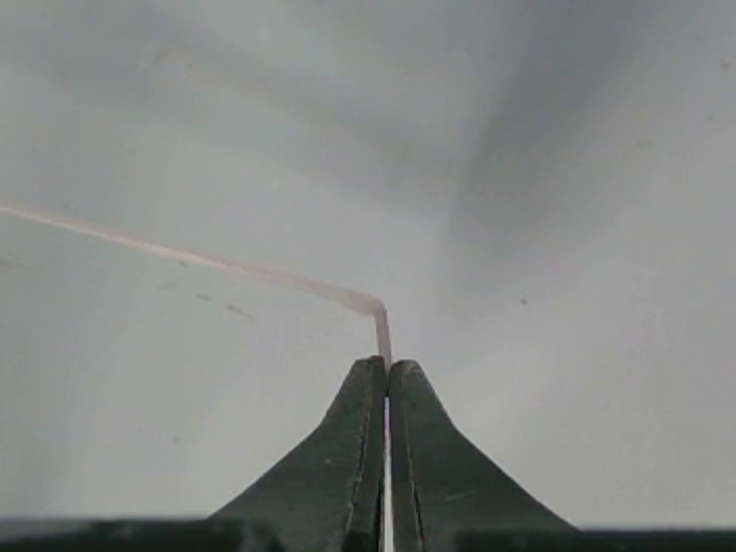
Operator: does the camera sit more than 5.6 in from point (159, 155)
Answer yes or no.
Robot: yes
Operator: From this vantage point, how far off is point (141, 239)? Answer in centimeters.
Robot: about 19.8 cm
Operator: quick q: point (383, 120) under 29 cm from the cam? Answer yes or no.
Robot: yes
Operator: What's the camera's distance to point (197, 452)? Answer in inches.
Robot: about 9.3 in
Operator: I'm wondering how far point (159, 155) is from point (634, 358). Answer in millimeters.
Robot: about 123 mm
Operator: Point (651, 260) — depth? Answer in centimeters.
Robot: about 18.5 cm
